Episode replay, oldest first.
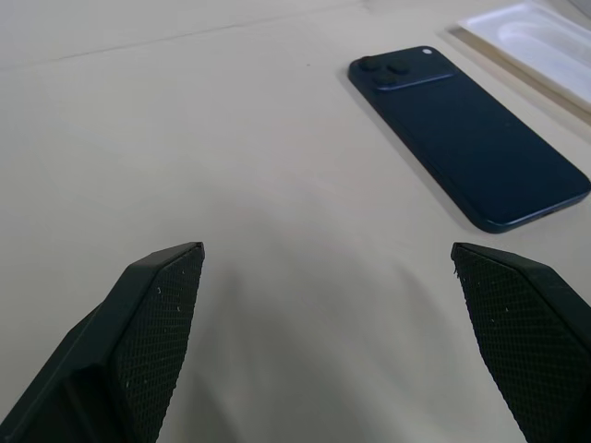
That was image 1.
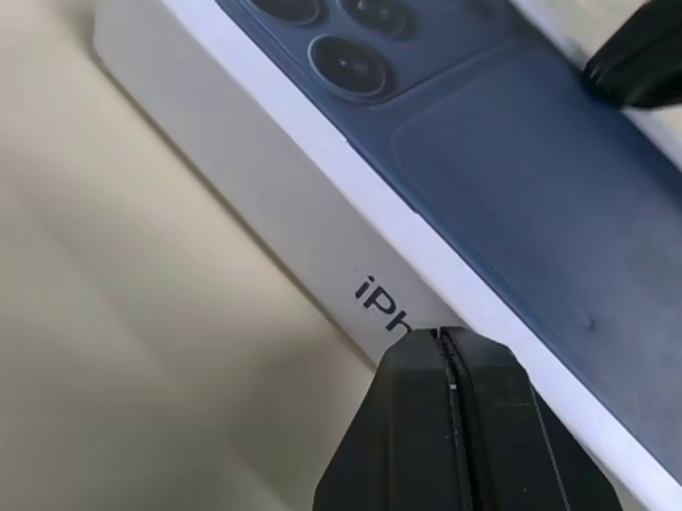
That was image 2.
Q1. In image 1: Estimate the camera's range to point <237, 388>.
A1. approx. 121 millimeters

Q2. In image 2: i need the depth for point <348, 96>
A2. approx. 115 millimeters

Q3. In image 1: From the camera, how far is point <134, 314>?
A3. approx. 62 millimeters

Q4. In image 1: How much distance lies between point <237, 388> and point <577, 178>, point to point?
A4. approx. 205 millimeters

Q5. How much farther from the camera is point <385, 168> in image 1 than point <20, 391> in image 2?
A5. 108 millimeters

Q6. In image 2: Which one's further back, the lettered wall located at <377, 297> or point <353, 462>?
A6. the lettered wall located at <377, 297>

